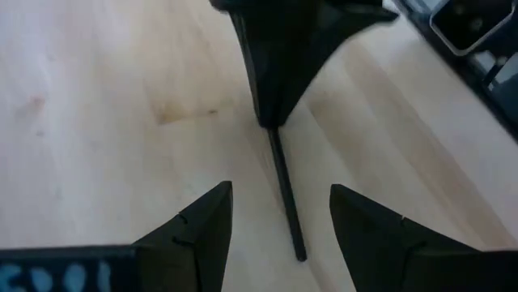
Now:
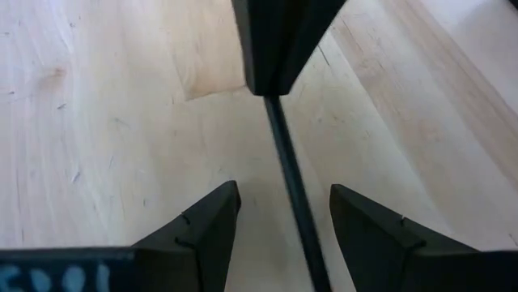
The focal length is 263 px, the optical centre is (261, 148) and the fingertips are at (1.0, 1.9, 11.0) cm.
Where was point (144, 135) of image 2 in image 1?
[119, 155]
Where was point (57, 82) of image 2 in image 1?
[36, 112]
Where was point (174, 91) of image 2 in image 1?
[146, 117]
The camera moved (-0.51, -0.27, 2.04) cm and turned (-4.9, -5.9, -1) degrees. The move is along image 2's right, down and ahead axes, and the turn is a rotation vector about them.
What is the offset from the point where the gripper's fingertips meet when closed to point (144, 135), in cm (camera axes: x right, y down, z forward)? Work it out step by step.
Same point in image 1: (119, 155)
Lens distortion: small
Corrected for the turn = (119, 155) rotated by (4.9, 5.9, 1) degrees = (152, 131)
Shift in x = 152 - 144 = 8 px, too small to triangulate
Depth by eye ≈ 11.5 cm
Right of the camera = (x - centre x) · depth / focal length = (144 - 261) · 11.5 / 263 = -5.1 cm
Down from the camera = (y - centre y) · depth / focal length = (135 - 148) · 11.5 / 263 = -0.6 cm
From the fingertips = (right, down, depth) - fingertips = (-5.1, -0.6, 11.5) - (1.0, 1.9, 11.0) = (-6.1, -2.5, 0.5) cm
Would the fingertips close on that exact spot? no
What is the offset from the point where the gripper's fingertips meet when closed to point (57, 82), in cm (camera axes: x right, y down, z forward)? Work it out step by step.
Same point in image 1: (36, 112)
Lens distortion: small
Corrected for the turn = (36, 112) rotated by (4.9, 5.9, 1) degrees = (77, 89)
Shift in x = 77 - 57 = 20 px
Pixels from centre = 77 - 261 = -184 px
Depth = (focal length · move right - pixels from centre · move ahead) / shift = (263 · (-0.51) - (-184) · 2.04) / 20 = (-134.13 - (-375.36)) / 20 = 241.23 / 20 = 12.1 cm
Right of the camera = (x - centre x) · depth / focal length = (57 - 261) · 12.1 / 263 = -9.4 cm
Down from the camera = (y - centre y) · depth / focal length = (82 - 148) · 12.1 / 263 = -3.0 cm
From the fingertips = (right, down, depth) - fingertips = (-9.4, -3.0, 12.1) - (1.0, 1.9, 11.0) = (-10.4, -4.9, 1.1) cm
Would the fingertips close on that exact spot? no
